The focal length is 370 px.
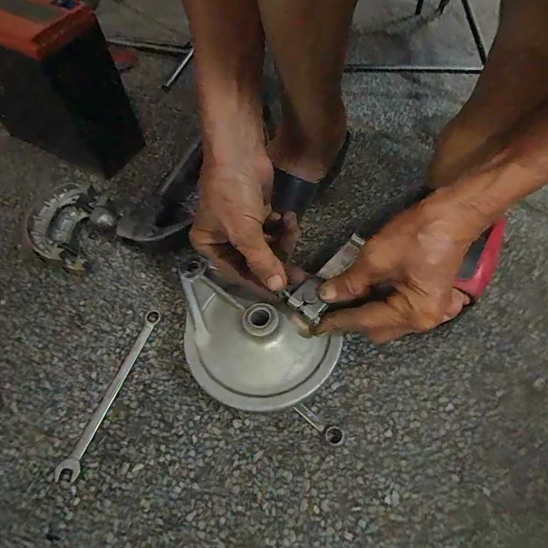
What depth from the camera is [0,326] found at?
371mm

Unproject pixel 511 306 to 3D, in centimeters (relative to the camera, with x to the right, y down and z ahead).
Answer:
(23.3, 3.2, 36.3)

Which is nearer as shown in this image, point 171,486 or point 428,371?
point 171,486

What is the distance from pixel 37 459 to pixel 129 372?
9.7 cm

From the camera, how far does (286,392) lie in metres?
0.285

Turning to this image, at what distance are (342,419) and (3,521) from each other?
27.9 centimetres

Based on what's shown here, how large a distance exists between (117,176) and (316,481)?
0.415 metres

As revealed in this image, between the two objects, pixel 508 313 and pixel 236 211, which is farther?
pixel 508 313

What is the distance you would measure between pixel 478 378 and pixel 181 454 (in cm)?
26.6

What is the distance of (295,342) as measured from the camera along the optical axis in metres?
0.303

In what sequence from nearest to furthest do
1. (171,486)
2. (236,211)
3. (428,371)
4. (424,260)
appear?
(424,260), (236,211), (171,486), (428,371)

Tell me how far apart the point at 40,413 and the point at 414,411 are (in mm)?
326

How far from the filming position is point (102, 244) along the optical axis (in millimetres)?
418

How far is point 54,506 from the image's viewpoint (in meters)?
0.292

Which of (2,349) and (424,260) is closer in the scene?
(424,260)

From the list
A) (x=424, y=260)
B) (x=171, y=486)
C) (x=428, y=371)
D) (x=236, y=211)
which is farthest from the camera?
(x=428, y=371)

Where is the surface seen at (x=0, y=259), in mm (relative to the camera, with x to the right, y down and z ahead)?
(-305, -16, 414)

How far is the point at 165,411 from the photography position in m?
0.325

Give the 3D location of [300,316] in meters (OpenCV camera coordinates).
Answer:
(0.022, 0.036, 0.312)

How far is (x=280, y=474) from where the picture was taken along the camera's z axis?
29.7 centimetres

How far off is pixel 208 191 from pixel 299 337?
136 mm

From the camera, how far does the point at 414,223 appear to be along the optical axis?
0.237 m

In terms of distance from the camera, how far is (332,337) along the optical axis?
11.95 inches
